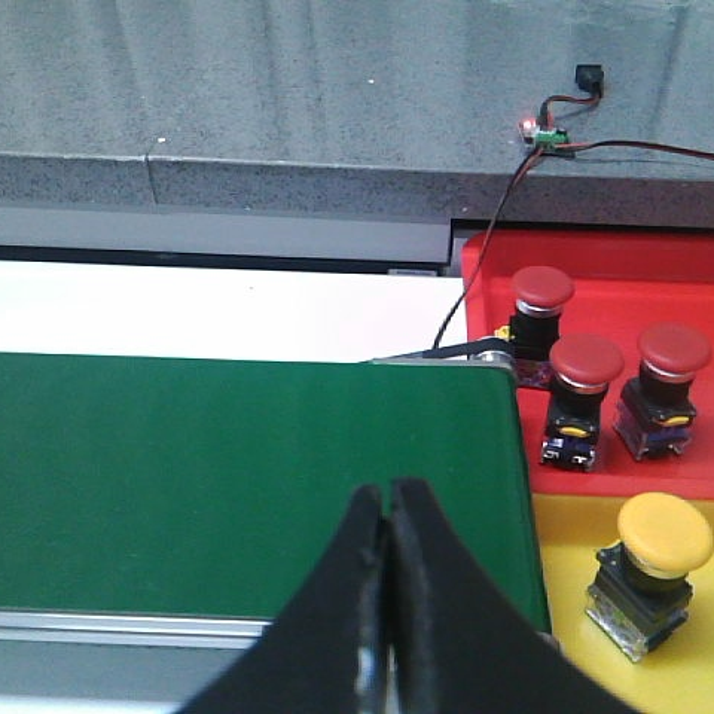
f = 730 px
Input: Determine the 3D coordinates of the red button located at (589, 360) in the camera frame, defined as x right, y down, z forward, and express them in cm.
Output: (10.8, 1.1, 38.3)
